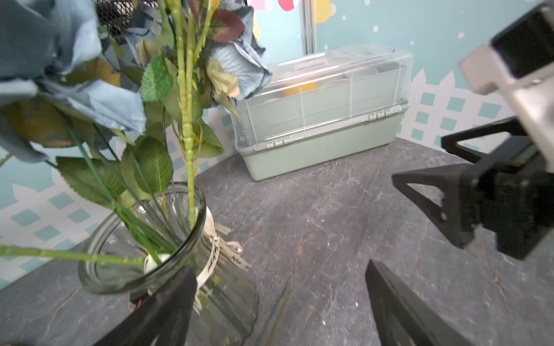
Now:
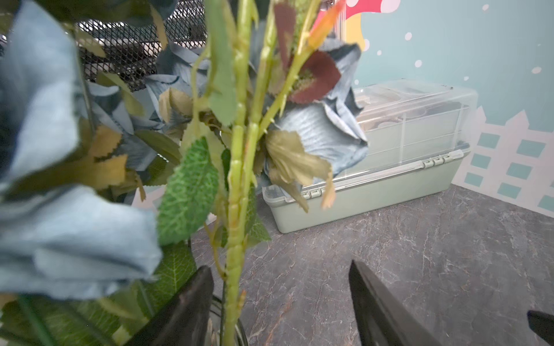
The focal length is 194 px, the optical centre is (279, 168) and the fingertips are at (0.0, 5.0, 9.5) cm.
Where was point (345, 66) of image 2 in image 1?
[247, 21]
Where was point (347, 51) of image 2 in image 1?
[247, 11]
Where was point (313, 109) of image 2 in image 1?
[231, 47]
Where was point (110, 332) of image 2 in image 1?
[119, 192]
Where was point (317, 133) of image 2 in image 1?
[236, 63]
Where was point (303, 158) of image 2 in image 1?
[224, 75]
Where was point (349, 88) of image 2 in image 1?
[252, 35]
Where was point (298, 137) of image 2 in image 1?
[218, 62]
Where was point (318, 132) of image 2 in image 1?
[237, 63]
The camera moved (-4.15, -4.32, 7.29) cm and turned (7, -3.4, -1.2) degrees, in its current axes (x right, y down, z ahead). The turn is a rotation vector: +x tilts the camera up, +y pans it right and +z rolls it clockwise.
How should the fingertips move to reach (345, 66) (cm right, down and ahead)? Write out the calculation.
In image 1: (247, 21)
Lens distortion: small
With the camera's turn undone = (247, 21) rotated by (-7, 3.4, 1.2) degrees = (263, 56)
Parallax in x = 263 - 345 = -82 px
Pixels from centre = 263 - 279 = -16 px
Depth = (focal length × move right - pixels from centre × move ahead) / parallax = (194 × (-4.15) - (-16) × 7.29) / (-82) = (-805.1 - (-116.64)) / (-82) = -688.46 / (-82) = 8.4 cm
Right of the camera ≈ 2.9 cm
Down from the camera ≈ -4.1 cm
From the fingertips = (right, down, depth) - fingertips = (2.9, -4.1, 8.4) - (0.0, 5.0, 9.5) = (2.9, -9.1, -1.1) cm
Is that point where the fingertips would close? no
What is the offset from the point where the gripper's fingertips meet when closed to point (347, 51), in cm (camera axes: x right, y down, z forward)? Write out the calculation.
In image 1: (247, 11)
Lens distortion: small
With the camera's turn undone = (247, 11) rotated by (-7, 3.4, 1.2) degrees = (264, 47)
Parallax in x = 264 - 347 = -83 px
Pixels from centre = 264 - 279 = -15 px
Depth = (focal length × move right - pixels from centre × move ahead) / parallax = (194 × (-4.15) - (-15) × 7.29) / (-83) = (-805.1 - (-109.35)) / (-83) = -695.75 / (-83) = 8.4 cm
Right of the camera ≈ 2.9 cm
Down from the camera ≈ -4.8 cm
From the fingertips = (right, down, depth) - fingertips = (2.9, -4.8, 8.4) - (0.0, 5.0, 9.5) = (2.9, -9.8, -1.1) cm
Is that point where the fingertips would close? no
